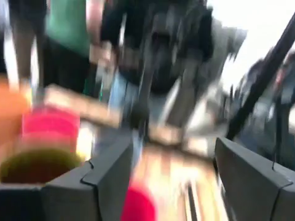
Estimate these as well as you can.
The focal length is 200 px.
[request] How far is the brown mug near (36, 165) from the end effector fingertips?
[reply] The fingertips are 25 cm from the brown mug near (36, 165).
